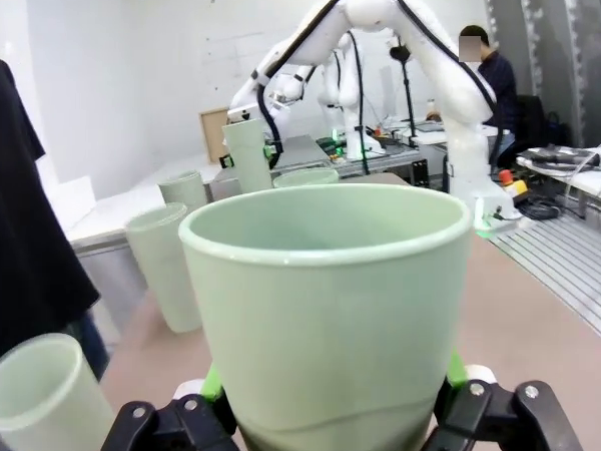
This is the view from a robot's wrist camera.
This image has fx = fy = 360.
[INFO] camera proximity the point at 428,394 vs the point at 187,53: The point at 428,394
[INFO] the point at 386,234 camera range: 0.12 meters
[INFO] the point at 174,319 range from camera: 0.46 meters
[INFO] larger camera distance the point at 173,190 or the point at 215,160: The point at 215,160
